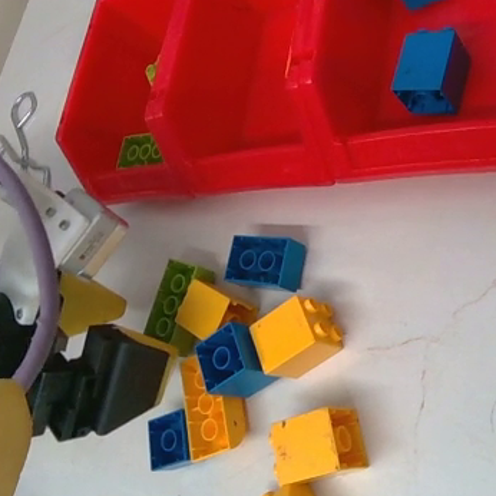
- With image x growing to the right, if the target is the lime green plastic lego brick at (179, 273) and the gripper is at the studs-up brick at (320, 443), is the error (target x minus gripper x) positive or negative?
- negative
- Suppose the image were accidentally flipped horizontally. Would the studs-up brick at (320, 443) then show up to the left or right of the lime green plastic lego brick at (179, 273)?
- left
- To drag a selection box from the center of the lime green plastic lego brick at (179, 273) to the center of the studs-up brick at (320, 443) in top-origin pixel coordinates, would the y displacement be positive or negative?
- positive
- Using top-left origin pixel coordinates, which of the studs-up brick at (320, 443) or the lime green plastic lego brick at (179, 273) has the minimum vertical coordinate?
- the lime green plastic lego brick
